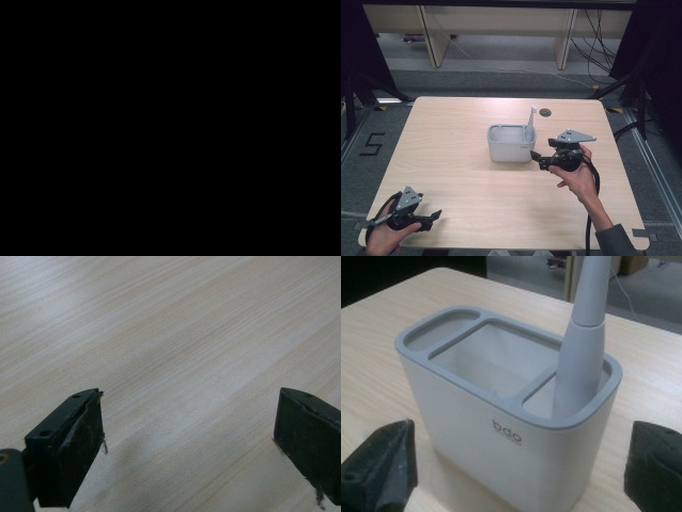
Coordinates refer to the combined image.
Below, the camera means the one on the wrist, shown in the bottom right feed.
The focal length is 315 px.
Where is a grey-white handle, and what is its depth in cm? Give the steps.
Position in the image: (582, 332)
Opposite edges: (567, 329), (604, 334)
Span in the image = √((604 - 567)² + (334 - 329)²) = 37 px
Real span ≈ 1.8 cm
Distance from the camera = focal length × real span / span in the image = 315 × 1.8 / 37 = 15.3 cm
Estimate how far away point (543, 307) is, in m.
0.472
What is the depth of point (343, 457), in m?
0.297
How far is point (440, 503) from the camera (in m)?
0.257
